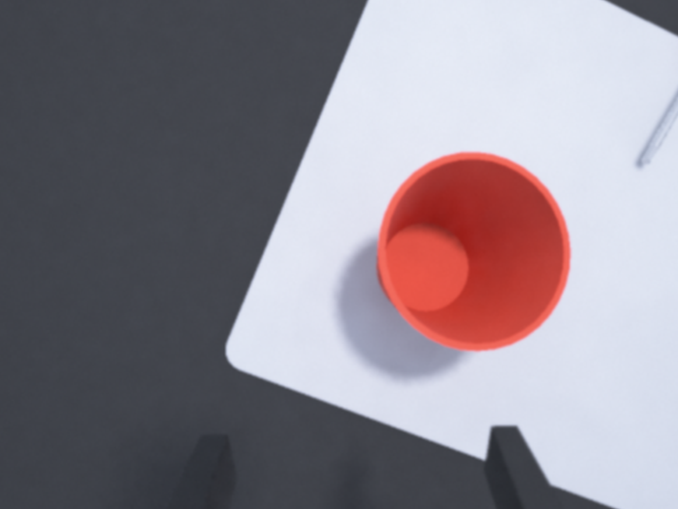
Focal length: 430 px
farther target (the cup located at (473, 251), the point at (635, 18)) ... the point at (635, 18)
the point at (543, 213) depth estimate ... 18.3 centimetres
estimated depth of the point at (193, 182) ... 25.0 centimetres
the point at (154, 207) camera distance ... 24.7 centimetres
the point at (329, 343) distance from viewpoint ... 24.3 centimetres
